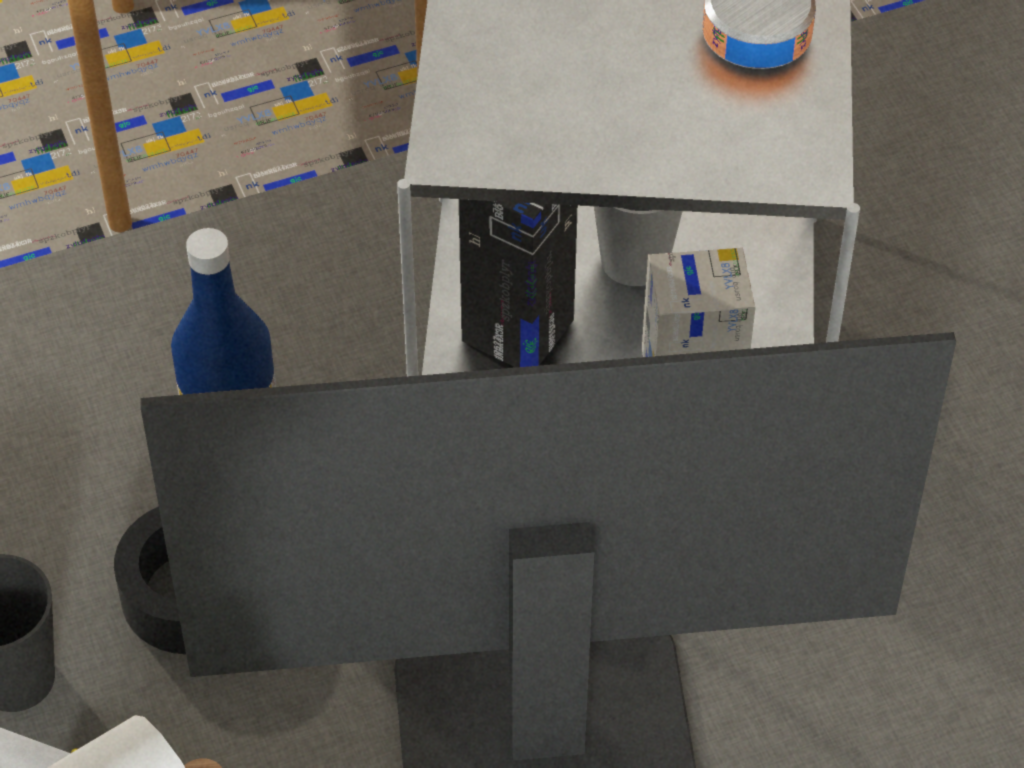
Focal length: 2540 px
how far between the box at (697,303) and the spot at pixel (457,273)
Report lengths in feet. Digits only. 0.9
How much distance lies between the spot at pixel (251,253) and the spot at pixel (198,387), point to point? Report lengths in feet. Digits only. 1.1
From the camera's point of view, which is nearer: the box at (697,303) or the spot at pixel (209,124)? box at (697,303)
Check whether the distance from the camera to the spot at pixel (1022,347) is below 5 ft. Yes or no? no
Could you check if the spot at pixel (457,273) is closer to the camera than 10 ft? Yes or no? yes
